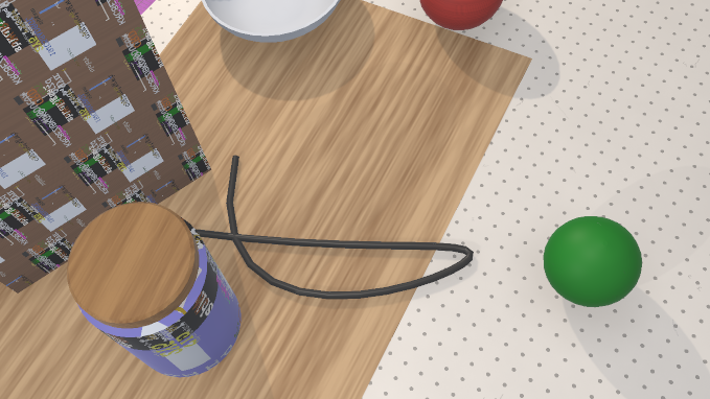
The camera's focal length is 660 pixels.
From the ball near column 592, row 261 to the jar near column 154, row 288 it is 11.5 in.
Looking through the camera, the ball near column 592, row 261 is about 18.4 in away.
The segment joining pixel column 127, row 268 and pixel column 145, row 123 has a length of 5.3 in.
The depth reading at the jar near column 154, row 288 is 15.2 in.
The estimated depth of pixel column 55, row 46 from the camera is 15.2 in.
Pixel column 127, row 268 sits 15.5 in from the camera.
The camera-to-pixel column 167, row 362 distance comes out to 17.9 in.
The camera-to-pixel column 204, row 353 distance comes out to 18.3 in.
